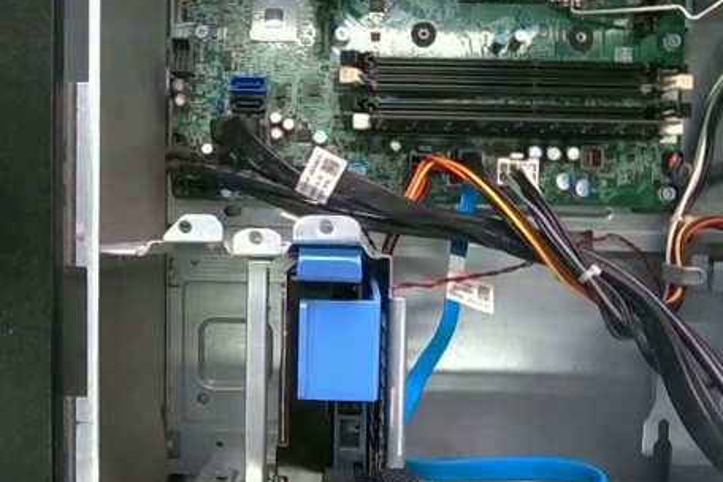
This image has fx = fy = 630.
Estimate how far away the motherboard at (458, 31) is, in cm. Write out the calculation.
Actual size ≈ 24.3 cm
Endpoints: (174, 22), (686, 39)
Size in the image = √((686 - 174)² + (39 - 22)²) = 512 px
Depth = focal length × actual size / size in the image = 630 × 24.3 / 512 = 29.9 cm
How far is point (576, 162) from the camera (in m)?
0.298
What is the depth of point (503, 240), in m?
0.252
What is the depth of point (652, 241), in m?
0.307
